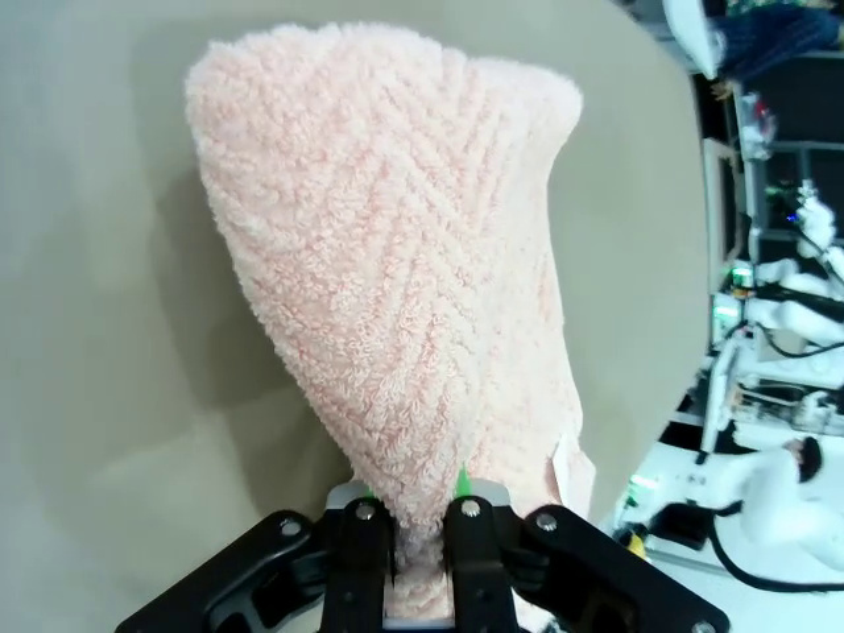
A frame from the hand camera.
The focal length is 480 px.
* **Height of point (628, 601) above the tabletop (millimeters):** 147
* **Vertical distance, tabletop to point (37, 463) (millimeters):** 0
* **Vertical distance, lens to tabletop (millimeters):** 165
